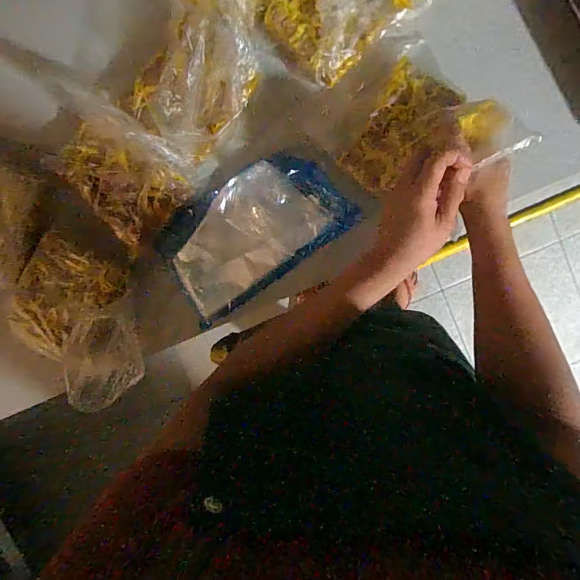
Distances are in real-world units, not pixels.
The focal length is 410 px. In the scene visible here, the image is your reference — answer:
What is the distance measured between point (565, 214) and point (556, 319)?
33.8cm

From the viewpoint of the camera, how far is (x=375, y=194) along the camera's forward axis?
1.584 feet

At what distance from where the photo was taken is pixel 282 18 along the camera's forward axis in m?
0.461

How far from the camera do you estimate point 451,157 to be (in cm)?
38.0

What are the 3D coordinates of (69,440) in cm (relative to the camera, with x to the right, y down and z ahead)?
(-28.6, 19.6, 52.9)

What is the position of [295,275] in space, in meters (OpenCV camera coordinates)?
(0.007, -0.019, 0.524)

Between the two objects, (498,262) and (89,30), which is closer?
(498,262)

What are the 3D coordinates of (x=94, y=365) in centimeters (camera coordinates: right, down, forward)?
(-25.1, 9.7, 52.3)

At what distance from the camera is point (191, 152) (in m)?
0.475

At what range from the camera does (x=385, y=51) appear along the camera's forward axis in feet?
1.549

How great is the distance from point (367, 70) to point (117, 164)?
1.038 ft

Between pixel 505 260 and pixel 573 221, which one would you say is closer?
pixel 505 260

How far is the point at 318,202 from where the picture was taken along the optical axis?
508 millimetres

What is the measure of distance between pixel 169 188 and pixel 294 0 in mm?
254

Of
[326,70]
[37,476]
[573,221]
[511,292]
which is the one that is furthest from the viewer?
[573,221]

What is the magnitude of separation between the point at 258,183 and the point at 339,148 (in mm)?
107

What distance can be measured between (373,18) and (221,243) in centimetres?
31.4

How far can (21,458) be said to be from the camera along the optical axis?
20.74 inches

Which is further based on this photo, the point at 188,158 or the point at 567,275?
the point at 567,275

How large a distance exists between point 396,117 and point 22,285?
507 millimetres

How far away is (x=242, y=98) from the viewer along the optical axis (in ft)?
1.574

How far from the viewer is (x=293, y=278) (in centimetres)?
52.5

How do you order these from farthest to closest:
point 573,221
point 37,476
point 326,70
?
point 573,221 → point 37,476 → point 326,70
